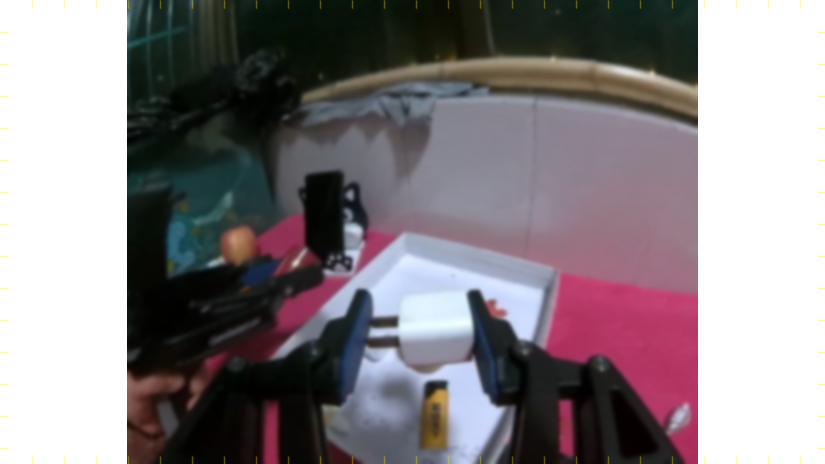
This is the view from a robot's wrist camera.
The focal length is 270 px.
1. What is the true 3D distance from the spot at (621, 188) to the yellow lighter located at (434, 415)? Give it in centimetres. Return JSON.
{"estimate_cm": 34.2}
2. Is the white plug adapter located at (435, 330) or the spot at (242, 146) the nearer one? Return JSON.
{"estimate": "white plug adapter located at (435, 330)"}
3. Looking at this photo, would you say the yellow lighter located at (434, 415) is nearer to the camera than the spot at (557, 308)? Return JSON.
{"estimate": true}
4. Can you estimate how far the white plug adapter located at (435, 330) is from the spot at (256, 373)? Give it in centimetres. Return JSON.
{"estimate_cm": 6.6}
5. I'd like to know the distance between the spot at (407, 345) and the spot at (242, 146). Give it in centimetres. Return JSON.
{"estimate_cm": 57.6}
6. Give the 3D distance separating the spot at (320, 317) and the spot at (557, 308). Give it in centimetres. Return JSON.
{"estimate_cm": 30.9}
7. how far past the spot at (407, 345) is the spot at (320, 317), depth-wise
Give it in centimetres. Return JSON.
{"estimate_cm": 21.0}
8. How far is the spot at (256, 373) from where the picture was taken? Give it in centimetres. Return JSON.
{"estimate_cm": 6.5}
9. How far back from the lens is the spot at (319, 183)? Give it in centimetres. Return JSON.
{"estimate_cm": 42.5}
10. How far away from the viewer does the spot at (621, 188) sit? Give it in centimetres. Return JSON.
{"estimate_cm": 26.2}
